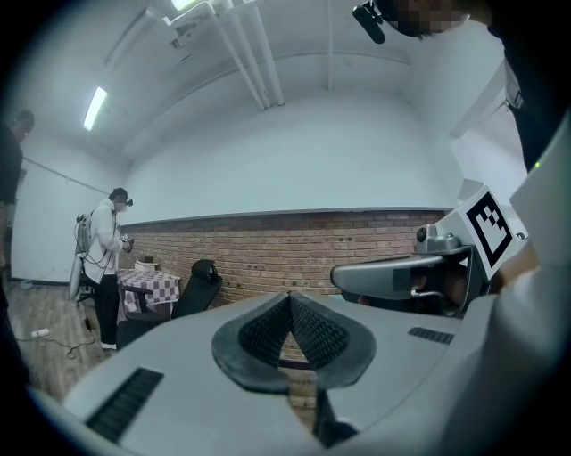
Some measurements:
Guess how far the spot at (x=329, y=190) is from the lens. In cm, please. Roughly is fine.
101 cm

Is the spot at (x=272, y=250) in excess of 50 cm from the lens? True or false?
true

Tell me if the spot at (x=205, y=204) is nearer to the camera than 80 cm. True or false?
false

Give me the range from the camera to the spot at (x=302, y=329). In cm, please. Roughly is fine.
9 cm

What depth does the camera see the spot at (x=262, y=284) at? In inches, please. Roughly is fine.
44 in

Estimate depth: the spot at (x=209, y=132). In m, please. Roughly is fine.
1.49 m

